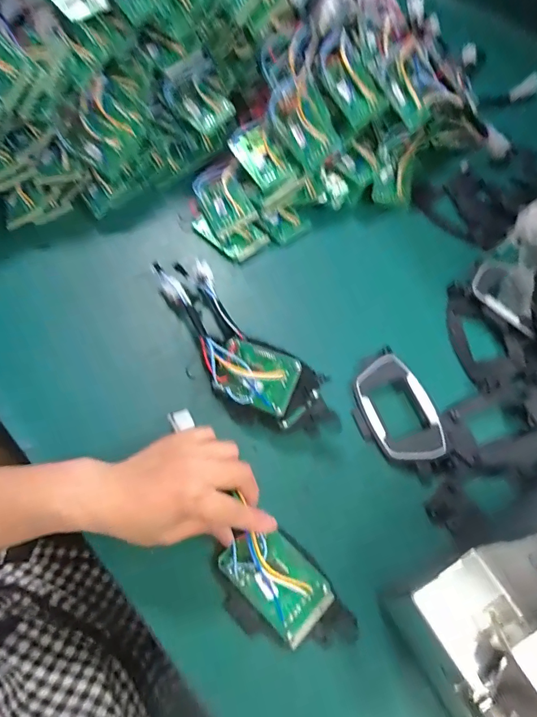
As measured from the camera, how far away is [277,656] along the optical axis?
29.4cm

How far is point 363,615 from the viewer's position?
12.80 inches

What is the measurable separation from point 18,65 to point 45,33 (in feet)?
0.162

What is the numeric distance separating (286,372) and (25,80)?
0.371m

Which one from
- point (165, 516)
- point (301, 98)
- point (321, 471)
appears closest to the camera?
point (165, 516)

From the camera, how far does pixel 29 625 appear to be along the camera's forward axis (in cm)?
34.6

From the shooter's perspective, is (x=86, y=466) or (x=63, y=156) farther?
(x=63, y=156)

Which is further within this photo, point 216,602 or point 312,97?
point 312,97

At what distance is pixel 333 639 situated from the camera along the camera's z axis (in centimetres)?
30.7

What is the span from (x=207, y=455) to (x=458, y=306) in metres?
0.310

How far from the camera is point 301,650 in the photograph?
0.973 ft

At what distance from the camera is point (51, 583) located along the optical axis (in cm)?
43.5

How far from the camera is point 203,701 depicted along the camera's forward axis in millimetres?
278

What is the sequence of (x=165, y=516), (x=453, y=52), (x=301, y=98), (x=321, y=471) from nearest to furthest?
(x=165, y=516) → (x=321, y=471) → (x=301, y=98) → (x=453, y=52)

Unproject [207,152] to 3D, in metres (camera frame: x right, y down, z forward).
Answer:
(-0.076, -0.253, 0.542)

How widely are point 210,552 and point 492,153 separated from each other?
579 mm

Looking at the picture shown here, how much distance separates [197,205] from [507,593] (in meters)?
0.468

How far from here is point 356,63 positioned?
1.613 ft

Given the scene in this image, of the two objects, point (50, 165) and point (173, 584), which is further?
point (50, 165)

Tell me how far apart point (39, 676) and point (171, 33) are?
62.8cm

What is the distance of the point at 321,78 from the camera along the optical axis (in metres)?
0.482

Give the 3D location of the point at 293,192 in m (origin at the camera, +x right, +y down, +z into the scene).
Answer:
(0.027, -0.184, 0.487)

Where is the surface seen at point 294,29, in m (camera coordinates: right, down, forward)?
(0.027, -0.351, 0.477)
